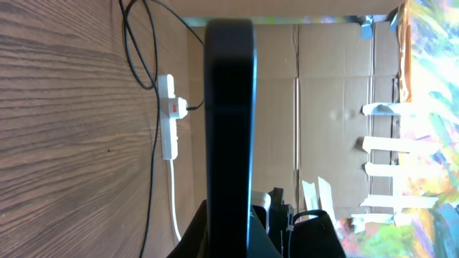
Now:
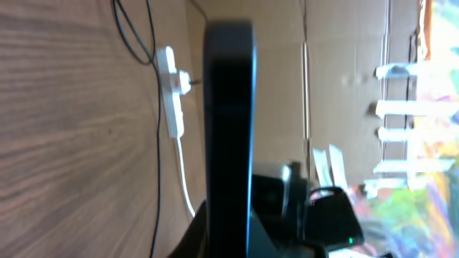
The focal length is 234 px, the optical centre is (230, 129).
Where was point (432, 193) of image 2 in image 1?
[417, 231]
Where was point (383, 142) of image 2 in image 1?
[370, 176]
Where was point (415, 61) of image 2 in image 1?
[398, 102]
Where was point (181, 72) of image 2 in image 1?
[180, 98]
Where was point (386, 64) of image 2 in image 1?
[371, 102]
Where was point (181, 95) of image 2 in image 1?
[178, 119]
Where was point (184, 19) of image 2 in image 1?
[185, 49]
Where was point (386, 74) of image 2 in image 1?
[371, 112]
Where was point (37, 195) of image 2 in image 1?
[37, 208]
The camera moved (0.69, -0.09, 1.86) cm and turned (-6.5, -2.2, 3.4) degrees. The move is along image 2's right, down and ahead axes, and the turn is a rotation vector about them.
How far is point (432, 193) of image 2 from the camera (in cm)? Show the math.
In image 1: (417, 231)
Lens distortion: small
Without the rotation = (417, 231) rotated by (6.5, 2.2, -3.4) degrees = (429, 192)
Disparity in x = 429 − 432 = -3 px, too small to triangulate
Estimated depth ≈ 100.4 cm
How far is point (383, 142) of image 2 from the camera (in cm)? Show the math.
In image 1: (370, 176)
Lens distortion: small
Without the rotation = (370, 176) rotated by (6.5, 2.2, -3.4) degrees = (382, 141)
Disparity in x = 382 − 383 = -1 px, too small to triangulate
Estimated depth ≈ 96.2 cm
